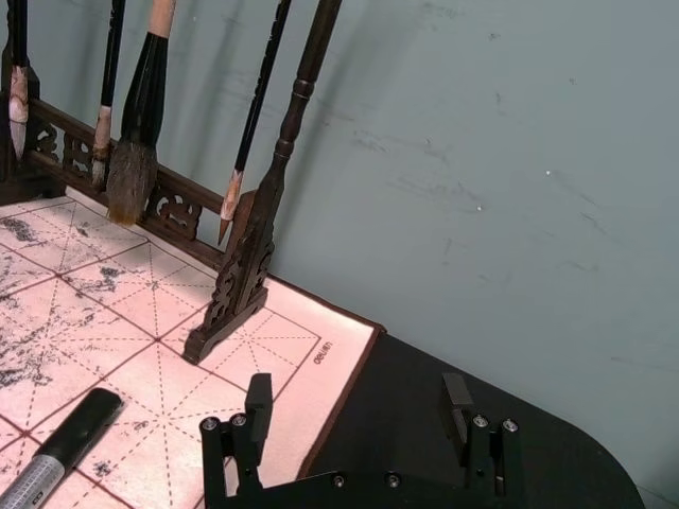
Depth of the spot at pixel <80, 210> from the viewer?
A) 1218 mm B) 2042 mm C) 434 mm D) 727 mm
Answer:
C
Looking at this photo, what's the depth of the spot at pixel <298, 153>?
A) 59 mm B) 416 mm C) 217 mm D) 114 mm
Answer:
B
Would you say the spot at pixel <594, 235> sits under 800 mm away from the camera?
A) No B) Yes
Answer:
B
Estimate how far from the lens the spot at pixel <277, 93> is.
A) 404 mm B) 209 mm
Answer:
A
